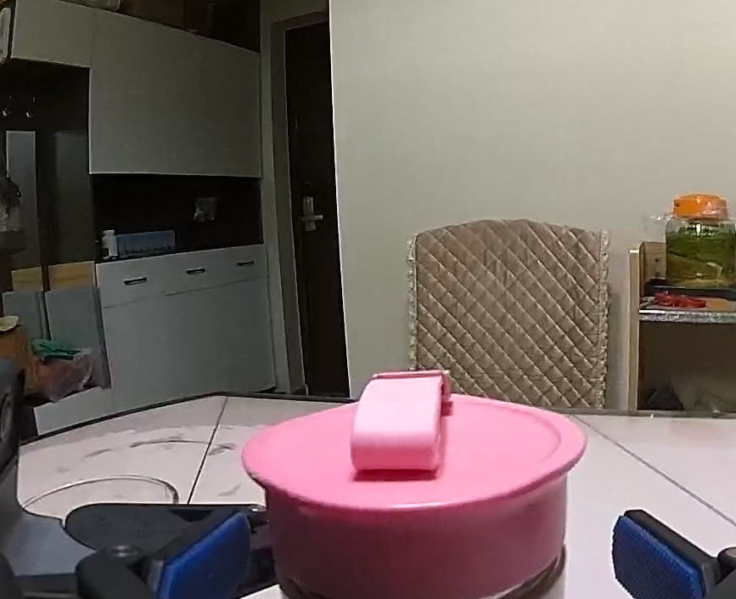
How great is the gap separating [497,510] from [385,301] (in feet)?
4.718

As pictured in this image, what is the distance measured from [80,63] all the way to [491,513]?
2.606 metres

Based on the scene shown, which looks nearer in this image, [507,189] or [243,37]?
[507,189]

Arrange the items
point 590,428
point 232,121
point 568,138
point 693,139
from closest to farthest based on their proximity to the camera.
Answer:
point 590,428 → point 693,139 → point 568,138 → point 232,121

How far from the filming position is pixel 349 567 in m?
0.132

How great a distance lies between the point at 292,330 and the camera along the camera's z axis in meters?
3.431

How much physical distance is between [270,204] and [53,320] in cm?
136.2

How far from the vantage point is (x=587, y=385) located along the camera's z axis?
1207 mm

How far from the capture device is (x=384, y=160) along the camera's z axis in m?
1.536

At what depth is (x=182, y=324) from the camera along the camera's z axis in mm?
2771

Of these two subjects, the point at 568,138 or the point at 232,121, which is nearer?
the point at 568,138

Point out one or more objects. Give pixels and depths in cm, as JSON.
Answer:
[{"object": "pink cap", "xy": [413, 511], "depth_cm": 12.7}]

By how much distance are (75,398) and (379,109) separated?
5.151 feet

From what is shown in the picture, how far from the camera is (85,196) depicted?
2.349 meters

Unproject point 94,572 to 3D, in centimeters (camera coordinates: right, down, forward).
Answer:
(-4.3, 4.0, 8.3)

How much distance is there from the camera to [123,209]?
2671 millimetres

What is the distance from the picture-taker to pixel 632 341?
94.5cm

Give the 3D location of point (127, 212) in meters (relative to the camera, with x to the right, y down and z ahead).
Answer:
(-1.083, -0.406, 2.699)
